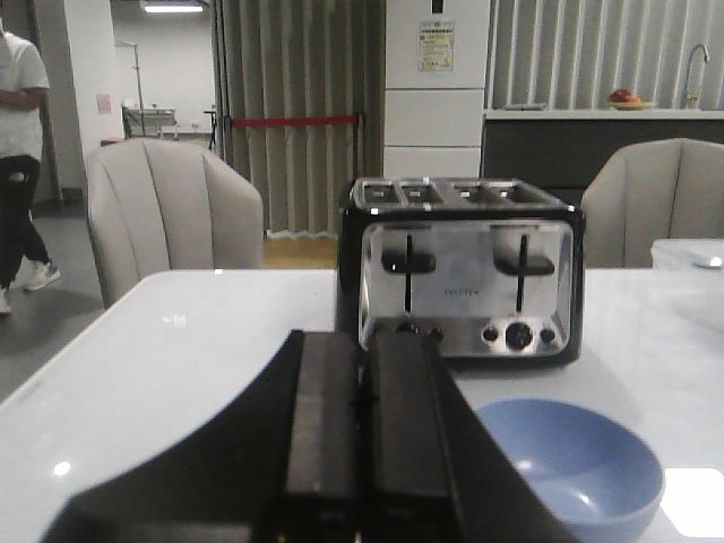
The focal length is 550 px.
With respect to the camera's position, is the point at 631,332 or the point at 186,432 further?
the point at 631,332

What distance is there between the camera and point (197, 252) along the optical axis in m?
1.554

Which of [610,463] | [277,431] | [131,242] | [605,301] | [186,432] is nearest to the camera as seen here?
[277,431]

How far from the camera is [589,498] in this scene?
395mm

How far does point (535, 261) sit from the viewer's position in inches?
21.39

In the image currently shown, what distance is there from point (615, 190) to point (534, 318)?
3.986 feet

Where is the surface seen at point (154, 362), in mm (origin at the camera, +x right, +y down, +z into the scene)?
(-226, 126, 605)

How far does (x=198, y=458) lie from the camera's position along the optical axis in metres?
0.071

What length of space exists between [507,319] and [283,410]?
51.0cm

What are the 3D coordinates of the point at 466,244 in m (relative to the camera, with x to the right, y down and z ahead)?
(0.103, -0.001, 0.549)

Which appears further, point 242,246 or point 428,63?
point 428,63

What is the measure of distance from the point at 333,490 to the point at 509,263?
497mm

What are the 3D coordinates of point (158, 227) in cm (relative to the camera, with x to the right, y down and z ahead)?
(-54.7, -4.9, 149.3)

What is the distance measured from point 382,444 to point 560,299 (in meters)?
0.522

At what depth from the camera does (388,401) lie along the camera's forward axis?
9.0 centimetres

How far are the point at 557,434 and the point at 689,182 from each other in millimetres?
1443

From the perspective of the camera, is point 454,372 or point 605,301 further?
point 605,301

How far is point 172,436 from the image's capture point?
0.476 meters

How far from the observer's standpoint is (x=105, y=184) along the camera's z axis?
137.4 centimetres

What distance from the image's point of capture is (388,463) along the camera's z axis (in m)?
0.075

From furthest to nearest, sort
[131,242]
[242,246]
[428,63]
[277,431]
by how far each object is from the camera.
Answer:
[428,63]
[242,246]
[131,242]
[277,431]

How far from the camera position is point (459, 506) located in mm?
68

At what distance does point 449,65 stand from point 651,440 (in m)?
2.882
